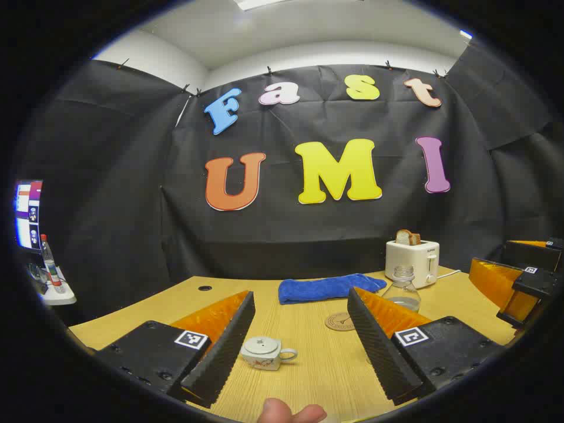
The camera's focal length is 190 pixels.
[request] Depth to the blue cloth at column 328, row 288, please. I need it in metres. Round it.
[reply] 0.51 metres
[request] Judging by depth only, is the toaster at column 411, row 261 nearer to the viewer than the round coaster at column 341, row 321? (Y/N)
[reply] N
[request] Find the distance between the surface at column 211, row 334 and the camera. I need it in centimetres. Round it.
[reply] 7 centimetres
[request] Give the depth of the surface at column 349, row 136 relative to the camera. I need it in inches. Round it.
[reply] 28 inches
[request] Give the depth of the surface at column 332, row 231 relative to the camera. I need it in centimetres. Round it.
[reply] 69 centimetres
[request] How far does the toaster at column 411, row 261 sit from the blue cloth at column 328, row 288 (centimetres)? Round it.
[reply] 27 centimetres
